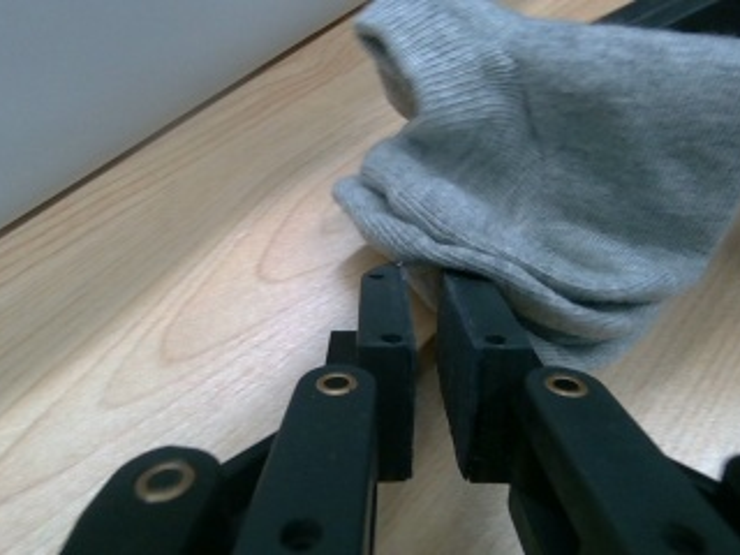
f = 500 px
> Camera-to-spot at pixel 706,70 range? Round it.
0.07 meters.
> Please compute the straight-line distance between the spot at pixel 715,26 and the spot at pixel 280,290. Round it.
0.10 meters.
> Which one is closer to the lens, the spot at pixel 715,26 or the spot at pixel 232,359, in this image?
The spot at pixel 715,26.
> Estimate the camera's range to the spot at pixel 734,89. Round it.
0.07 meters.
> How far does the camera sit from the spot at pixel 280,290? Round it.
0.13 meters.
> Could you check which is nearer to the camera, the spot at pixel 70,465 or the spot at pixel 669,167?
The spot at pixel 669,167.
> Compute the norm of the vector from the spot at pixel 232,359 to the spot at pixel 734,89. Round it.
0.11 meters.
